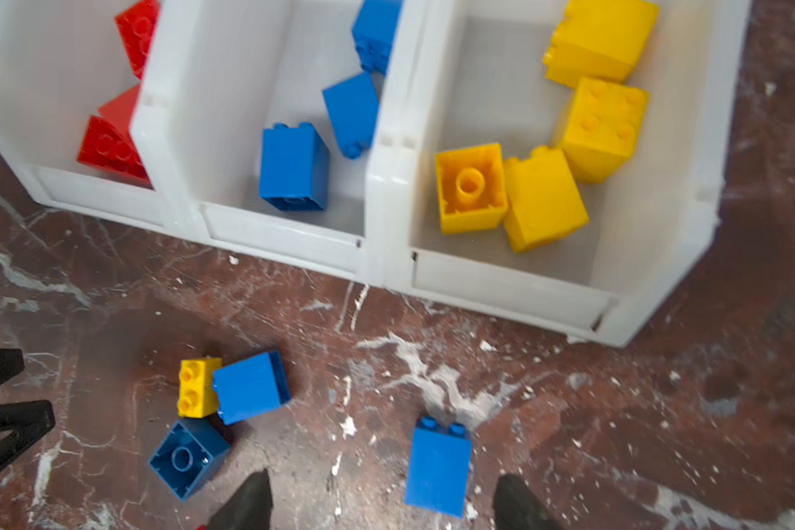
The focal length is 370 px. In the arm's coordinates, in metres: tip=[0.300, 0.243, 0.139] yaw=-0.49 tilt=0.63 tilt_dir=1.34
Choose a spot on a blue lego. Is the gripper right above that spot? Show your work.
Blue lego: at (440, 459)
Spot straight below the gripper: (421, 399)
Gap right in the picture ≈ 0.012 m
Gap up in the picture ≈ -0.027 m
Picture right, in the arm's axes = (cos(yaw), sin(yaw)) = (cos(-0.49), sin(-0.49)) = (0.882, -0.471)
Picture up, in the arm's axes = (-sin(yaw), cos(yaw)) = (0.471, 0.882)
Move = gap right · picture right + gap up · picture up = 0.012 · (0.882, -0.471) + (-0.027) · (0.471, 0.882) = (-0.002, -0.029) m
Target = tip + move = (0.300, 0.243) + (-0.002, -0.029) = (0.298, 0.214) m
Length of the move = √((-0.002)² + (-0.029)²) = 0.029 m
Lined up (within 0.02 m)? 0.029 ≥ 0.02, so no
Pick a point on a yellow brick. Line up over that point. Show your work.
Yellow brick: at (546, 214)
Spot straight below the gripper: (421, 399)
Gap right in the picture ≈ 0.066 m
Gap up in the picture ≈ 0.092 m
Picture right, in the arm's axes = (cos(yaw), sin(yaw)) = (cos(-0.49), sin(-0.49)) = (0.882, -0.471)
Picture up, in the arm's axes = (-sin(yaw), cos(yaw)) = (0.471, 0.882)
Move = gap right · picture right + gap up · picture up = 0.066 · (0.882, -0.471) + 0.092 · (0.471, 0.882) = (0.102, 0.050) m
Target = tip + move = (0.300, 0.243) + (0.102, 0.050) = (0.402, 0.293) m
Length of the move = √(0.102² + 0.050²) = 0.114 m
Lined up before the move (within 0.02 m)? 0.114 ≥ 0.02, so no
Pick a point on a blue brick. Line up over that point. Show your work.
Blue brick: at (191, 452)
Spot straight below the gripper: (421, 399)
Gap right in the picture ≈ -0.134 m
Gap up in the picture ≈ -0.031 m
Picture right, in the arm's axes = (cos(yaw), sin(yaw)) = (cos(-0.49), sin(-0.49)) = (0.882, -0.471)
Picture up, in the arm's axes = (-sin(yaw), cos(yaw)) = (0.471, 0.882)
Move = gap right · picture right + gap up · picture up = -0.134 · (0.882, -0.471) + (-0.031) · (0.471, 0.882) = (-0.133, 0.036) m
Target = tip + move = (0.300, 0.243) + (-0.133, 0.036) = (0.167, 0.279) m
Length of the move = √((-0.133)² + 0.036²) = 0.138 m
Lined up before the move (within 0.02 m)? 0.138 ≥ 0.02, so no
